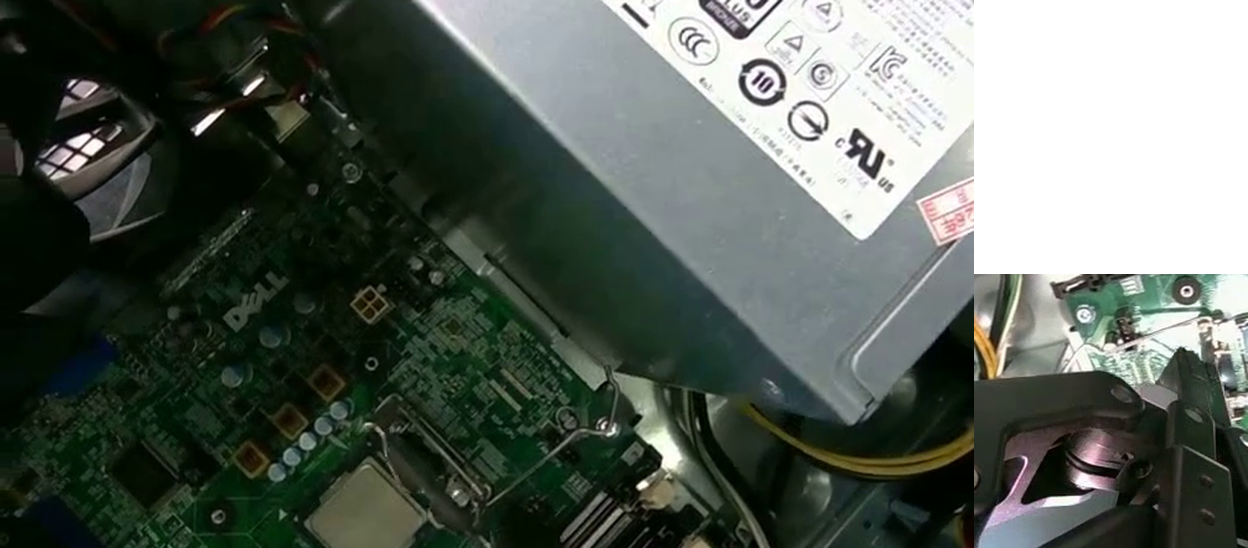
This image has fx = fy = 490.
A string stretched from pixel (1048, 354) to pixel (1225, 528) would measure 16 cm.
From where the picture was taken, pixel (1082, 334) is about 21 cm away.
Comparing pixel (1048, 354) and pixel (1211, 277), the smaller distance from the camera belongs to pixel (1211, 277).
Checking pixel (1025, 427) against pixel (1066, 327), the one with less depth is pixel (1025, 427).
